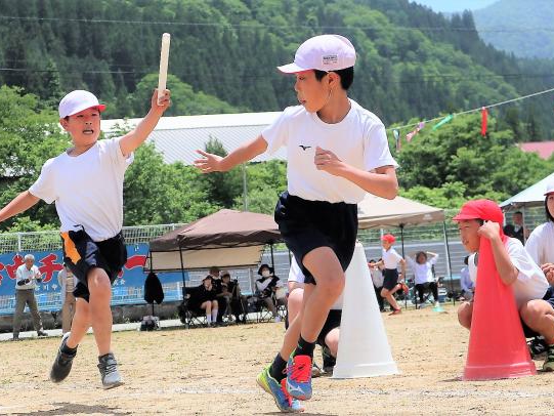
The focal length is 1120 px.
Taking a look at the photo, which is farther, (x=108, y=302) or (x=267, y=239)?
(x=267, y=239)

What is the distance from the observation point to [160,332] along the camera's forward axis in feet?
71.6

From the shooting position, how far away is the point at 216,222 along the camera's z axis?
24134 mm

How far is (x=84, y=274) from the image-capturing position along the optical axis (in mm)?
7513

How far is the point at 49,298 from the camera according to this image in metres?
25.4

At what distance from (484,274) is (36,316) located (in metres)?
16.0

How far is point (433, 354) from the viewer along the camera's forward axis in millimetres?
10607

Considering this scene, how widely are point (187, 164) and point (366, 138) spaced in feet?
213

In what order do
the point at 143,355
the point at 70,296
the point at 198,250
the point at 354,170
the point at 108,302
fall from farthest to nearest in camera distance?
the point at 198,250
the point at 70,296
the point at 143,355
the point at 108,302
the point at 354,170

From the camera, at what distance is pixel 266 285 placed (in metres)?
24.9

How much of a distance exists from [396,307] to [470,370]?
16.2m

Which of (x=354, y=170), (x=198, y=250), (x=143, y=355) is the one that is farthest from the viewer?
(x=198, y=250)

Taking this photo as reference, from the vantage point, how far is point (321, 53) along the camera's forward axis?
6.24 meters

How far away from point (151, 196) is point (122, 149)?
4434 cm

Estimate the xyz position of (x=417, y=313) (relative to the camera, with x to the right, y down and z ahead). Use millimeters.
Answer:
(2935, 2196, 23465)

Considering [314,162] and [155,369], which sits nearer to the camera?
[314,162]

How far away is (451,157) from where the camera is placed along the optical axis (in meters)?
70.2

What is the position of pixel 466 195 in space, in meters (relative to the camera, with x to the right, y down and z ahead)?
(11.68, -0.79, 69.11)

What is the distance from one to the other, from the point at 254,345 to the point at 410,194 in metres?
49.1

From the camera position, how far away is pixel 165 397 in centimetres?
738

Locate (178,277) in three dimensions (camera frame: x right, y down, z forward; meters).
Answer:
(-2.30, 1.62, 26.33)

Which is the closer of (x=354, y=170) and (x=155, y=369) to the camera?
(x=354, y=170)

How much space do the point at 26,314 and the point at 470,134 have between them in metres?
48.0
